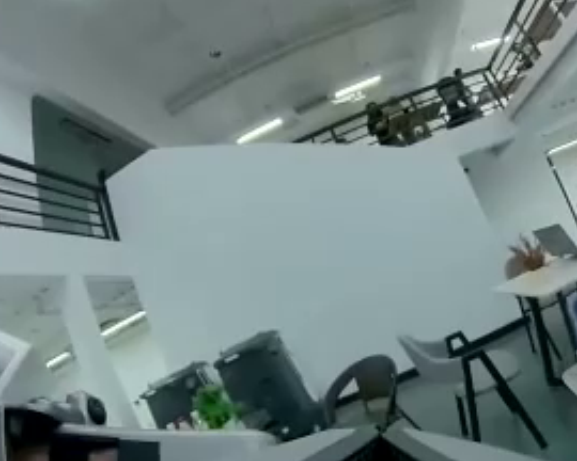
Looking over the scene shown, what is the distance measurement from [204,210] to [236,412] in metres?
2.47

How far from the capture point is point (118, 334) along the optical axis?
13.800 feet

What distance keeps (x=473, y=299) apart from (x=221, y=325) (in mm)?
2664

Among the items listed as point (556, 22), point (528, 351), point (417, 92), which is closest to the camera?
point (528, 351)

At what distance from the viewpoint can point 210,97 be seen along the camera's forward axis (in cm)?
636.8

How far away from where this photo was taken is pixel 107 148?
17.143 ft

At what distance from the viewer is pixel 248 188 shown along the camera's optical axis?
11.690 feet

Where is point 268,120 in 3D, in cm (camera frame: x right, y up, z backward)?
(-47.0, 228.5, -681.0)

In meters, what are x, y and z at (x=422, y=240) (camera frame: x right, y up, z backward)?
(1.331, -0.079, -3.052)

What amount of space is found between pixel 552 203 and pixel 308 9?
5224mm

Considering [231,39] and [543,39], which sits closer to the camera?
[543,39]

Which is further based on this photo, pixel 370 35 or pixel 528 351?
pixel 370 35

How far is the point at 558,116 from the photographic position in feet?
12.69

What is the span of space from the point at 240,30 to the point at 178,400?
548.2cm

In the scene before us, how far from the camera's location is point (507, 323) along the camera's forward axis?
271.8cm

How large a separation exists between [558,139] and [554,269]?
4435 mm

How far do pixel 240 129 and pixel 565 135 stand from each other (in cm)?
615.8

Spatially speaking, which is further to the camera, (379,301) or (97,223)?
(97,223)

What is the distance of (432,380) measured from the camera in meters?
1.31

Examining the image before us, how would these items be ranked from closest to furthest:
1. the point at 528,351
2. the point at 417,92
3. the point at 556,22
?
the point at 528,351 → the point at 556,22 → the point at 417,92

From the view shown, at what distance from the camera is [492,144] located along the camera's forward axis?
13.809 ft

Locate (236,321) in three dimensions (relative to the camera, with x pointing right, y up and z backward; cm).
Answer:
(-56.7, -93.1, -335.8)

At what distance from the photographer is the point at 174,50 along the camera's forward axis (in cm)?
523.2
